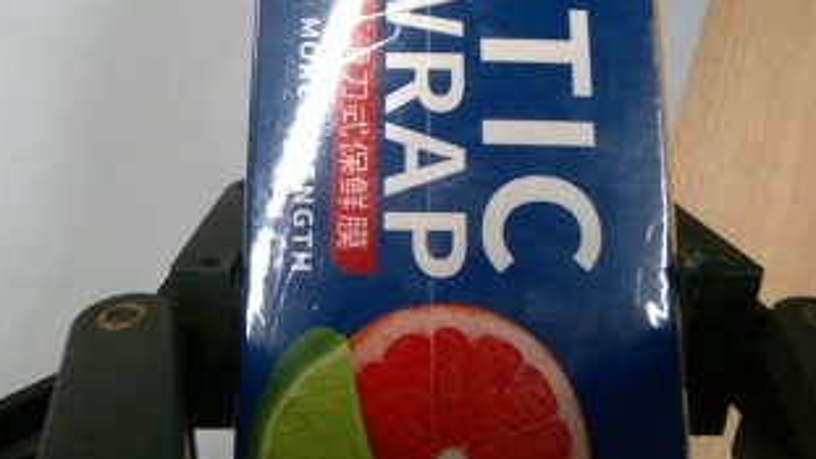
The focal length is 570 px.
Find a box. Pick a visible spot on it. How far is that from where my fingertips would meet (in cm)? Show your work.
Where the fingertips would meet: pixel (429, 237), depth ≈ 11.2 cm
Box: pixel (457, 216), depth ≈ 7.3 cm
Ahead = object depth − fingertip depth = 7.3 − 11.2 = -3.9 cm
Right of the fingertips ≈ 0.0 cm
Down from the fingertips ≈ -0.5 cm
Straight-line distance = √(ahead² + right² + down²) = √((-3.9)² + 0.0² + (-0.5)²) = 3.9 cm
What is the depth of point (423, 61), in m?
0.08
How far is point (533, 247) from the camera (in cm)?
7.2
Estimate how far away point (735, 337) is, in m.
0.07
